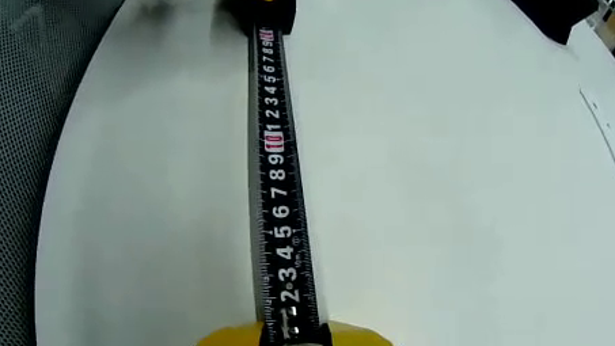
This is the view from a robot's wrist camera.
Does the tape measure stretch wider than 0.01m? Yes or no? Yes
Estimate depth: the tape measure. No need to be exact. Approximately 0.12m
